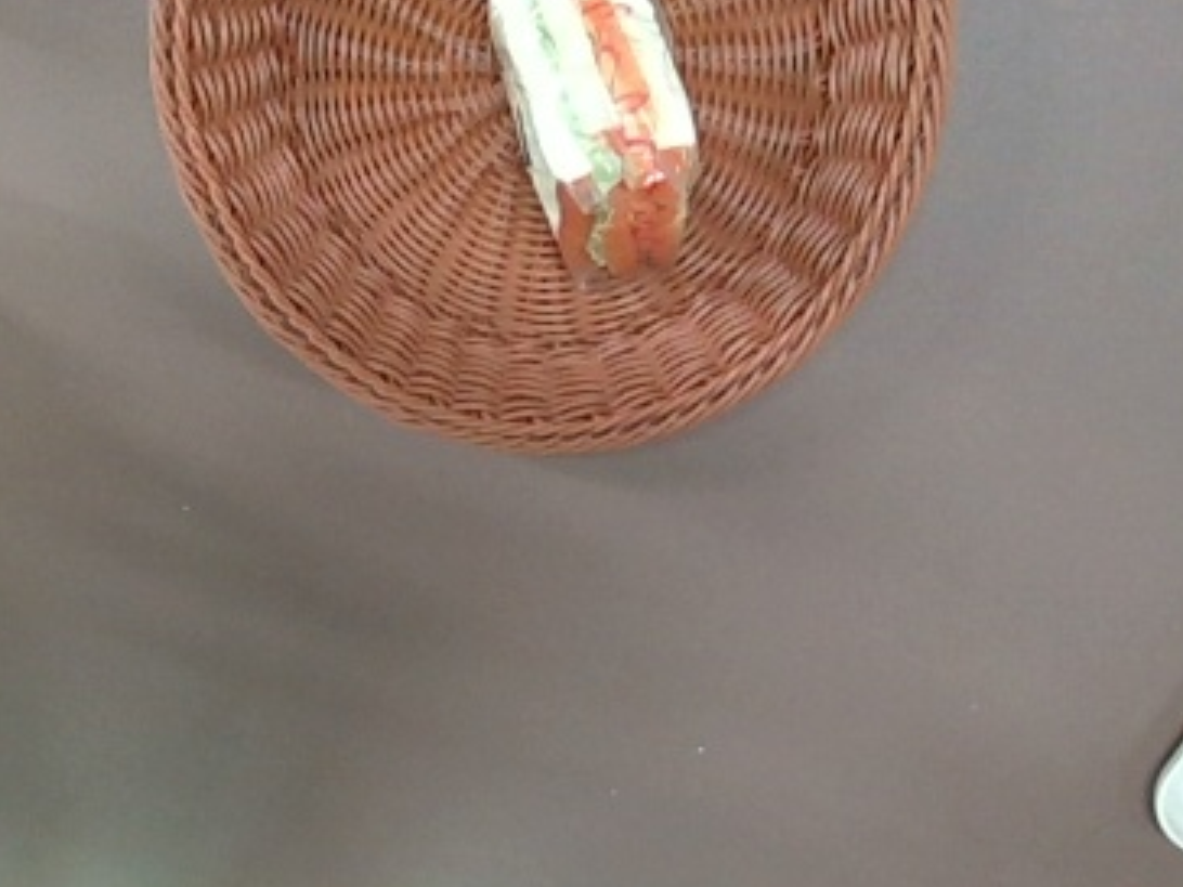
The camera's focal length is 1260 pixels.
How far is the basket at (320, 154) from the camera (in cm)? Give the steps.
True size ≈ 28.9 cm
Opposite edges: (164, 125), (940, 125)
Size in the image = 940 - 164 = 776 px
Depth = focal length * true size / size in the image = 1260 * 28.9 / 776 = 46.9 cm
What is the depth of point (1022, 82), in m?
0.498
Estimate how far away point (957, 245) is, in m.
0.524
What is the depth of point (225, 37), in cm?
48.0
